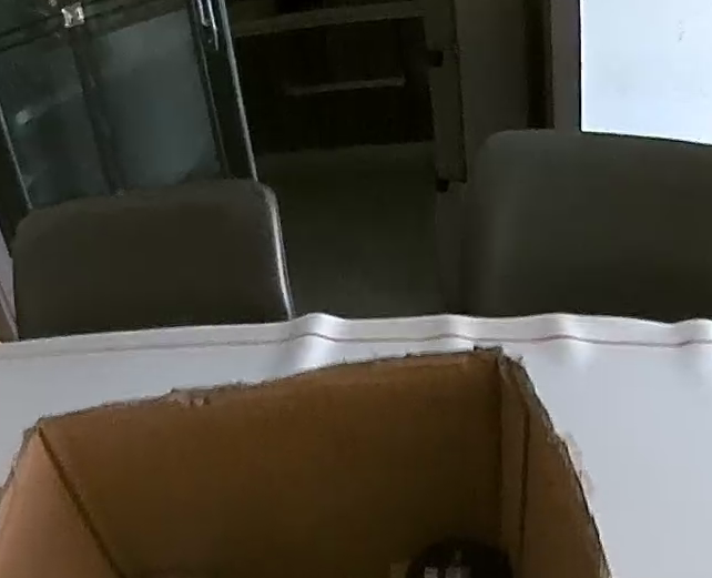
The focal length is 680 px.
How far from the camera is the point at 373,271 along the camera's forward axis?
7.587 feet

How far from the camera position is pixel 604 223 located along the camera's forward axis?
735 mm

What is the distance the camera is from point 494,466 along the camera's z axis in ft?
1.07

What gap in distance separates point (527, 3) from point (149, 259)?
109.8cm

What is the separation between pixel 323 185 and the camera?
3.12 m

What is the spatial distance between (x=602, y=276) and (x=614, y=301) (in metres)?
0.03

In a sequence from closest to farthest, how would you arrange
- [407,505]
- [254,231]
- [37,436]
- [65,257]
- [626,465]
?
1. [37,436]
2. [407,505]
3. [626,465]
4. [254,231]
5. [65,257]

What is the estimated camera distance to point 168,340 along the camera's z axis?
667 millimetres

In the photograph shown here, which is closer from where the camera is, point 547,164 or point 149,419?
point 149,419

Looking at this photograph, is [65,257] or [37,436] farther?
[65,257]

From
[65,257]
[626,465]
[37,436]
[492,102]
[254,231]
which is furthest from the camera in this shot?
[492,102]

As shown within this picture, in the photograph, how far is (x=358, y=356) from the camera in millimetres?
590

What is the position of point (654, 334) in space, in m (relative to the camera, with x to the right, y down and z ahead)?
(0.262, 0.031, 0.565)

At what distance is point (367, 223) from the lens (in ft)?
8.80

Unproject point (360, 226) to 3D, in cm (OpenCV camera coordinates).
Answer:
(1.8, -24.2, 264.9)

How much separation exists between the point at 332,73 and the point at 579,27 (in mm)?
2213

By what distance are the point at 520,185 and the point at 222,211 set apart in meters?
0.33

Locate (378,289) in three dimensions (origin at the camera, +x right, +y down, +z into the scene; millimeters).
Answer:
(72, 0, 2208)

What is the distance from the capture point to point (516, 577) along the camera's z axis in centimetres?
32.9

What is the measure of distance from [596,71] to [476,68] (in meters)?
0.34

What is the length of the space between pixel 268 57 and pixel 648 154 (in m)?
2.88

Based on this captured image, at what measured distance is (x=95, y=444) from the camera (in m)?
0.31

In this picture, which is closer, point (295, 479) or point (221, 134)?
point (295, 479)
